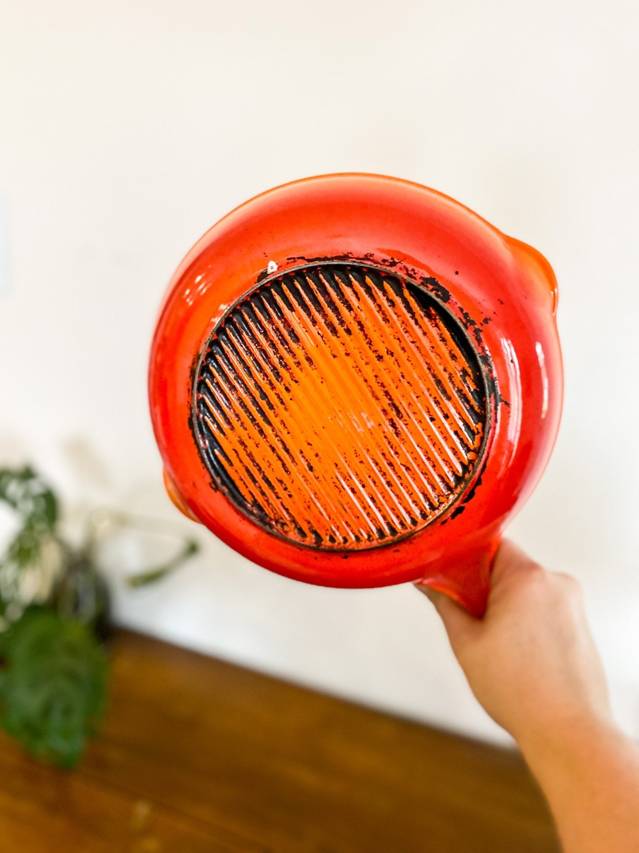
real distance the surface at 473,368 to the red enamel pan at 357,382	5.6 centimetres
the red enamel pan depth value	37.1 centimetres
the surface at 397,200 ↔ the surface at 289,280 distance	6.4 centimetres
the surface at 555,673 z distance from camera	43.4 centimetres
